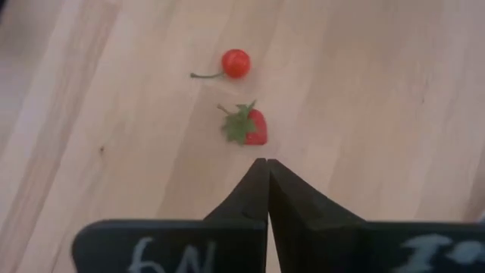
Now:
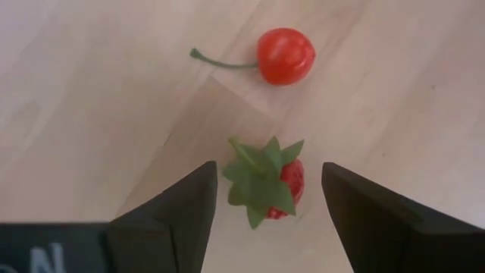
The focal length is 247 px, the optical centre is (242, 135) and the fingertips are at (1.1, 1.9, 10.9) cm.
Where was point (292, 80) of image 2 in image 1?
[243, 73]
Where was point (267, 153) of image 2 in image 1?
[241, 111]
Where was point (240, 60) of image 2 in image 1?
[216, 72]
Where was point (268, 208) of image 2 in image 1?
[246, 133]
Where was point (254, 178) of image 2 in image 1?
[236, 123]
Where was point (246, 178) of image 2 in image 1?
[233, 127]
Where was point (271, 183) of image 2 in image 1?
[245, 122]
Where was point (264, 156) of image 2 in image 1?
[239, 113]
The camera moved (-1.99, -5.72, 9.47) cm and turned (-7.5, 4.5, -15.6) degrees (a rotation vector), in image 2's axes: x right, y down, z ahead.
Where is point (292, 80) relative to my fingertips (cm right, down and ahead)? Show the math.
Match in image 1: (243, 73)
Lens distortion: small
Corrected for the turn = (243, 73) rotated by (7.5, -4.5, 15.6) degrees = (245, 38)
Shift in x = 245 - 292 = -47 px
Pixels from centre = 245 - 242 = 3 px
Depth = (focal length × move right - pixels from centre × move ahead) / shift = (247 × (-1.99) - 3 × 9.47) / (-47) = (-491.53 - 28.41) / (-47) = -519.94 / (-47) = 11.1 cm
Right of the camera = (x - centre x) × depth / focal length = (292 - 242) × 11.1 / 247 = 2.2 cm
Down from the camera = (y - centre y) × depth / focal length = (80 - 135) × 11.1 / 247 = -2.5 cm
From the fingertips = (right, down, depth) - fingertips = (2.2, -2.5, 11.1) - (1.1, 1.9, 10.9) = (1.1, -4.4, 0.2) cm
If I closed now, would that point be between the fingertips? no
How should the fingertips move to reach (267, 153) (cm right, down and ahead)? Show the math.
Match in image 1: (241, 111)
Lens distortion: small
Corrected for the turn = (241, 111) rotated by (7.5, -4.5, 15.6) degrees = (233, 76)
Shift in y = 76 - 153 = -77 px
Pixels from centre = 76 - 135 = -59 px
Depth = (focal length × move down - pixels from centre × move ahead) / shift = (247 × (-5.72) - (-59) × 9.47) / (-77) = (-1412.84 - (-558.73)) / (-77) = -854.11 / (-77) = 11.1 cm
Right of the camera = (x - centre x) × depth / focal length = (267 - 242) × 11.1 / 247 = 1.1 cm
Down from the camera = (y - centre y) × depth / focal length = (153 - 135) × 11.1 / 247 = 0.8 cm
From the fingertips = (right, down, depth) - fingertips = (1.1, 0.8, 11.1) - (1.1, 1.9, 10.9) = (0.0, -1.1, 0.2) cm
If I closed now, would that point be between the fingertips? maybe
